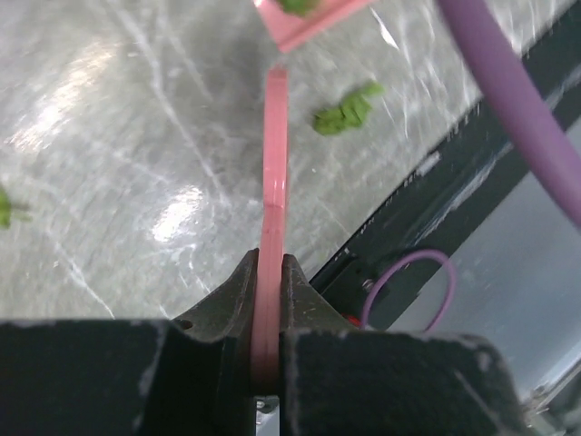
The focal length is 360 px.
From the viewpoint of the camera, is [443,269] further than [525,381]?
No

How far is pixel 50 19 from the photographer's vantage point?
0.727ft

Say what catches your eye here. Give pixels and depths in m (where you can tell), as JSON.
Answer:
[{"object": "blurry scrap", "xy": [347, 108], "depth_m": 0.297}, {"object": "scraper", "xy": [274, 182], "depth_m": 0.150}, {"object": "dustpan", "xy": [314, 14]}]

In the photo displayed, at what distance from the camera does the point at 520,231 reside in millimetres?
433

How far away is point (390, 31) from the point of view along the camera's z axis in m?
0.29

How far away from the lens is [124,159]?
26.5cm

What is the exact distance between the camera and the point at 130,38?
23.8cm

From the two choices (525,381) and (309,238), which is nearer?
(309,238)

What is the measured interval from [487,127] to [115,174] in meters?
0.35

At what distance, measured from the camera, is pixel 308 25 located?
270 mm

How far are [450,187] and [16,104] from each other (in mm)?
380

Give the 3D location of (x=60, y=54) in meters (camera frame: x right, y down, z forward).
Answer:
(-0.150, -0.108, 0.230)

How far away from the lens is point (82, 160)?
0.839 feet

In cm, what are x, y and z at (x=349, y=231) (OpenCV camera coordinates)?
(6.0, 1.1, 35.6)

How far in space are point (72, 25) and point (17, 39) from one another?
0.108 ft

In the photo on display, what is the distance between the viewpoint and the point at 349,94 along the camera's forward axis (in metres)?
0.30

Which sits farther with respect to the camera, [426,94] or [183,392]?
[426,94]
